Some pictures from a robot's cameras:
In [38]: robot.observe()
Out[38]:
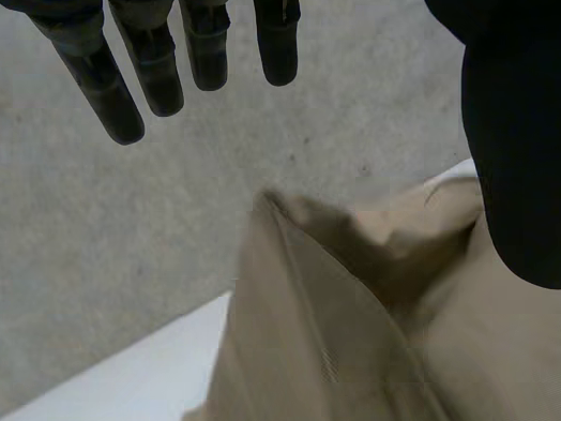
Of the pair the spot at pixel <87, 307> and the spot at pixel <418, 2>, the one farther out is the spot at pixel <418, 2>.
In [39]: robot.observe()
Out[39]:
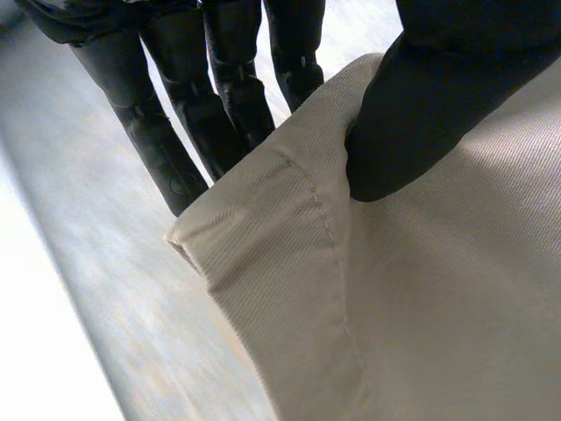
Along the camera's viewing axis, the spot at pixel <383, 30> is 70.1 cm out.
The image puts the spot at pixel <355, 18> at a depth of 72.6 cm.
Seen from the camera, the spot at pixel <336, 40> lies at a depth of 73.2 cm.
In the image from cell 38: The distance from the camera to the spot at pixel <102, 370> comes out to 63.4 cm.
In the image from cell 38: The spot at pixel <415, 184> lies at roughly 79.6 cm from the camera.
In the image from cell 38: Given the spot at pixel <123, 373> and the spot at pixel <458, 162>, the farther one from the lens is the spot at pixel <458, 162>.
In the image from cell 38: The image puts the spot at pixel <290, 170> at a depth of 72.4 cm.
